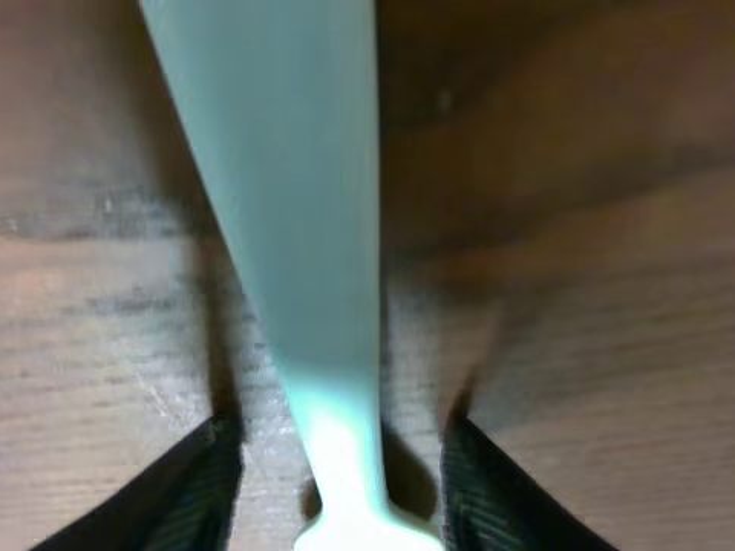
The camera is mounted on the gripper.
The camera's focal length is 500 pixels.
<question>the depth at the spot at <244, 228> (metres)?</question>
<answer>0.064 m</answer>
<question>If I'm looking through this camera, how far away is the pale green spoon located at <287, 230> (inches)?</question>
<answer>2.5 in</answer>
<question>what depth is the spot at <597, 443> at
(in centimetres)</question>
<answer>10.2 cm</answer>
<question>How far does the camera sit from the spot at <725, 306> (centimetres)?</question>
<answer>8.1 cm</answer>
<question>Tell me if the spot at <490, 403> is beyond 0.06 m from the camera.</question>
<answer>yep</answer>
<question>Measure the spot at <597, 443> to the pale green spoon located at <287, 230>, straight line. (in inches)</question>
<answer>3.1 in</answer>
